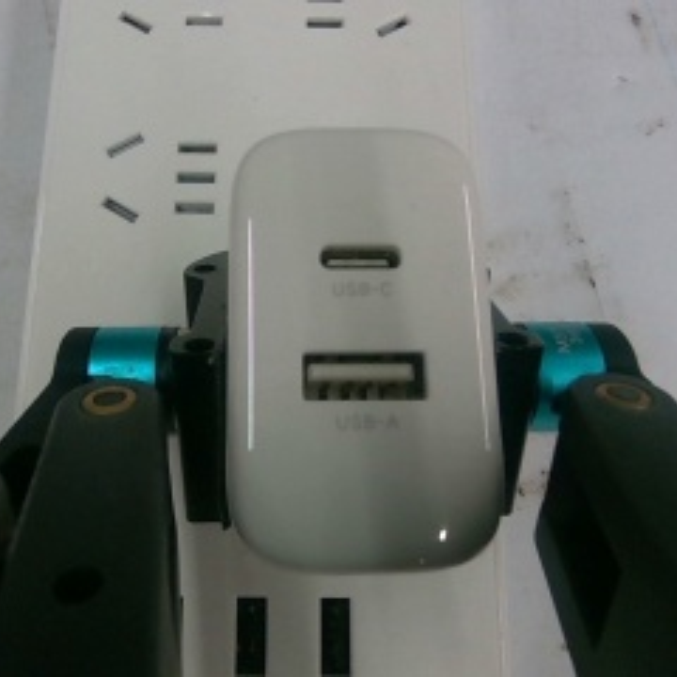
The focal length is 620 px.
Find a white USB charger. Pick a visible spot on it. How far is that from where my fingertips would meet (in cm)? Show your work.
Where the fingertips would meet: pixel (330, 373), depth ≈ 11.2 cm
White USB charger: pixel (368, 351), depth ≈ 7.8 cm
Ahead = object depth − fingertip depth = 7.8 − 11.2 = -3.4 cm
Right of the fingertips ≈ 0.2 cm
Down from the fingertips ≈ -0.5 cm
Distance = √(ahead² + right² + down²) = √((-3.4)² + 0.2² + (-0.5)²) = 3.4 cm
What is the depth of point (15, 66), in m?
0.159
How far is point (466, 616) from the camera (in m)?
0.102
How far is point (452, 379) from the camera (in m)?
0.078
